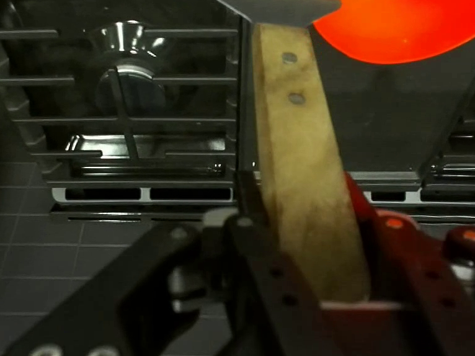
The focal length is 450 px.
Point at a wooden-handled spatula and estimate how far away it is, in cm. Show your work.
Position in the image: (299, 126)
Endpoints: (259, 174), (339, 155)
Apparent size = sqrt((339 - 259)^2 + (174 - 155)^2) = 82 px
Physical size ≈ 2.9 cm
Distance = focal length * physical size / apparent size = 450 * 2.9 / 82 = 15.9 cm
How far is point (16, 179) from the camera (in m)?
0.69
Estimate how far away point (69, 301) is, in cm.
9.4
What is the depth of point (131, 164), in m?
0.58
